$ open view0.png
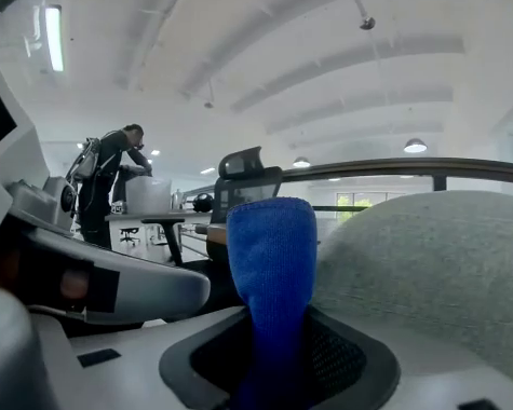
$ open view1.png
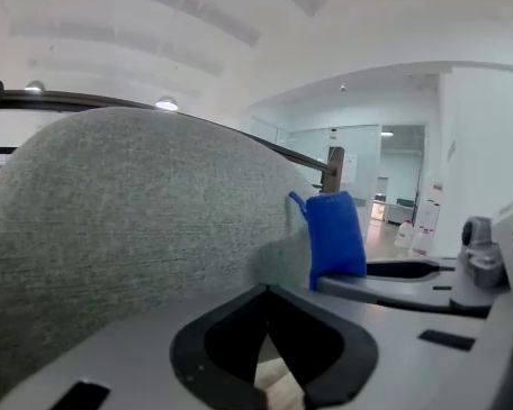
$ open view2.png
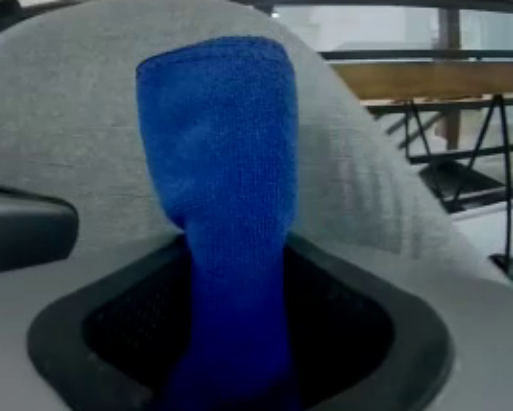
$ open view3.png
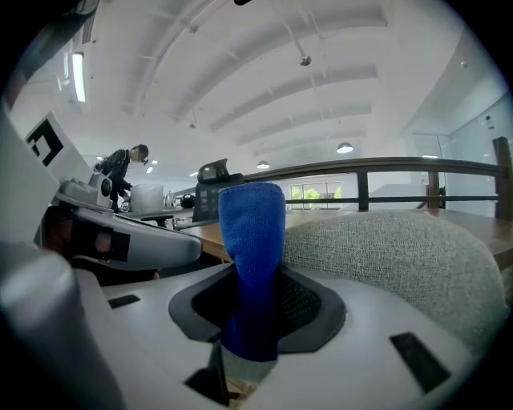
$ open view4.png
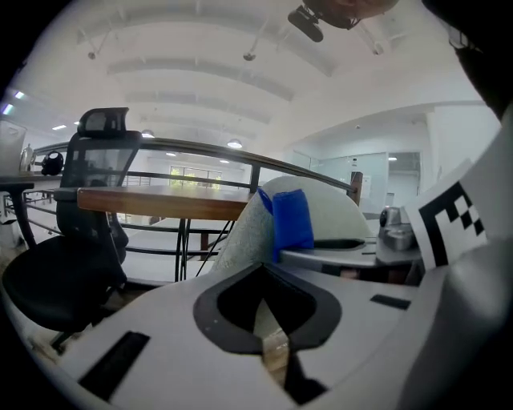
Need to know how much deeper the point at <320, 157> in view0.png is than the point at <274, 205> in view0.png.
5.94 meters
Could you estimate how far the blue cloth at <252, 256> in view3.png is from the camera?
0.09 meters
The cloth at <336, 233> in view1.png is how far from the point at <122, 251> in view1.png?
0.15 meters
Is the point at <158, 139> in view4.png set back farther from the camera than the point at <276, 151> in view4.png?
No
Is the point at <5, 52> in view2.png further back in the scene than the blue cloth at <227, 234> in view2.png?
Yes
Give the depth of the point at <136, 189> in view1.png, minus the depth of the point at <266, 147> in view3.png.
-5.04 meters
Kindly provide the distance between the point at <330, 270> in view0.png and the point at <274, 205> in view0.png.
0.06 meters
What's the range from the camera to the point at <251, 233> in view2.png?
0.09 meters
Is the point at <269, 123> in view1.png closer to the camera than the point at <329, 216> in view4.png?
No
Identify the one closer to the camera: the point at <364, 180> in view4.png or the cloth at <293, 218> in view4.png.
The cloth at <293, 218> in view4.png
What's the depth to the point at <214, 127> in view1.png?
0.14 meters
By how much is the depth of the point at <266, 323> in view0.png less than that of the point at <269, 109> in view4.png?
3.32 meters
